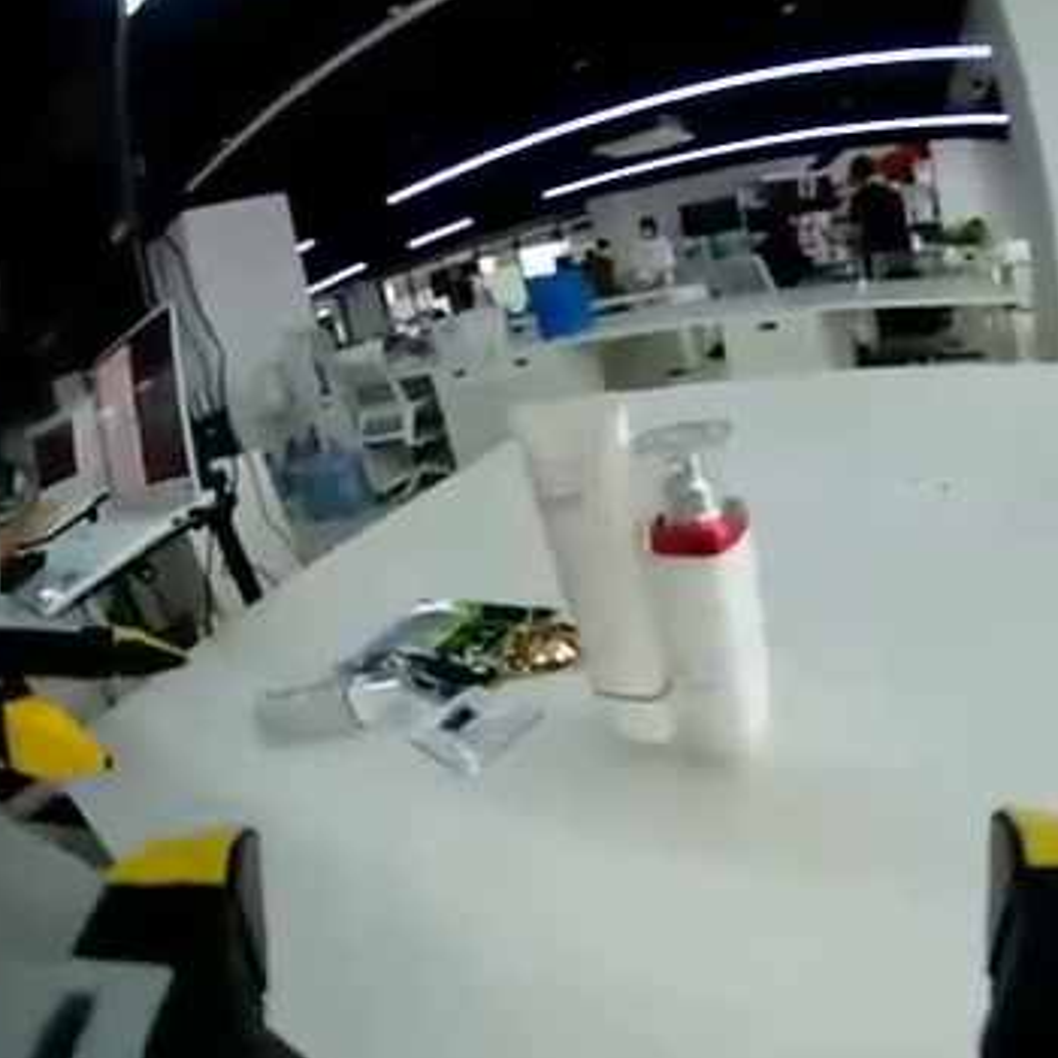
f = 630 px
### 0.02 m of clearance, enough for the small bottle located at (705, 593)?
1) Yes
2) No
2

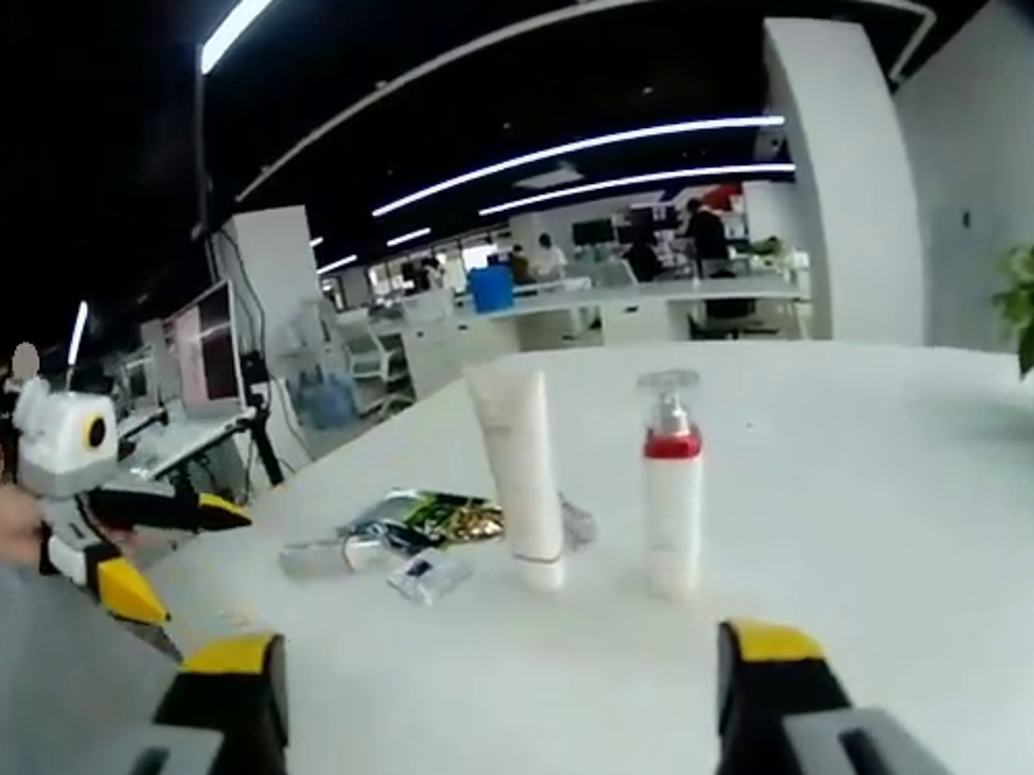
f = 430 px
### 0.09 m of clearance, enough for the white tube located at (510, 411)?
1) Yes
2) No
1

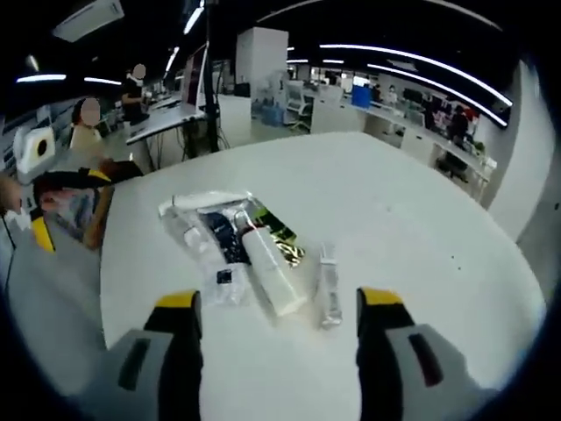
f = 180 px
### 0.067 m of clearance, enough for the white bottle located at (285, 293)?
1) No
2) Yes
2

